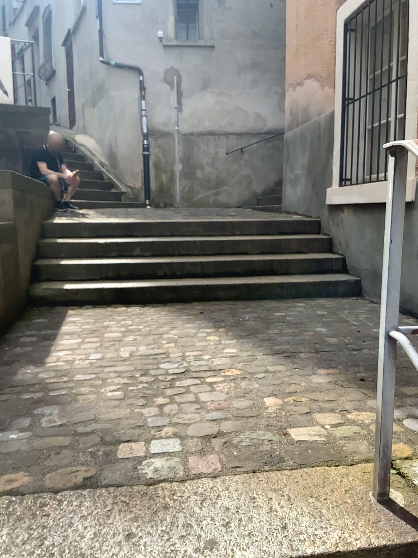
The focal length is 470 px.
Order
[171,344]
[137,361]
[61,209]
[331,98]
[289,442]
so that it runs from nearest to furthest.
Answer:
1. [289,442]
2. [137,361]
3. [171,344]
4. [331,98]
5. [61,209]

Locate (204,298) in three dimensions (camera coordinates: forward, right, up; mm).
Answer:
(3729, -28, -205)

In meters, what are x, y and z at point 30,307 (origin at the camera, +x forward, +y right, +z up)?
(3.44, -1.31, -0.25)

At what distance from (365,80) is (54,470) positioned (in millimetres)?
3917

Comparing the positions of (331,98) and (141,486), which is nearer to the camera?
(141,486)

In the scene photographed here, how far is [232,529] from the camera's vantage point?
3.63 ft

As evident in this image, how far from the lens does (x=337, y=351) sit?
246 cm

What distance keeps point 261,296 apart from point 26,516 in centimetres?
282

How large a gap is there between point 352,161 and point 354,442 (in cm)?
324

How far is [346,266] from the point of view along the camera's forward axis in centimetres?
424

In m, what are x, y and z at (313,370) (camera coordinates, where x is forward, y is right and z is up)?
(2.17, 0.49, -0.45)

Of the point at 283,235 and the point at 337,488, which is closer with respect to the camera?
the point at 337,488

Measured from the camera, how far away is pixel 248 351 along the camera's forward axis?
2.49 m

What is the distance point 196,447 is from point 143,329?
152 cm

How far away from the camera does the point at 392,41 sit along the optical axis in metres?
3.65

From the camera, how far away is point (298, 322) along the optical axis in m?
3.07

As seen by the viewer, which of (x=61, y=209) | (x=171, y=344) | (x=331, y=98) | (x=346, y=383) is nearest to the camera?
(x=346, y=383)

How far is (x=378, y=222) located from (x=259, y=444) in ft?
8.34

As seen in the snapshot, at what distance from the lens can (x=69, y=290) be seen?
3617 millimetres

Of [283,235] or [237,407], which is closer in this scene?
[237,407]

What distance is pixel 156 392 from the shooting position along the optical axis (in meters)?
1.93

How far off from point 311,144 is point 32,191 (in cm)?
278

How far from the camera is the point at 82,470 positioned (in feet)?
4.43
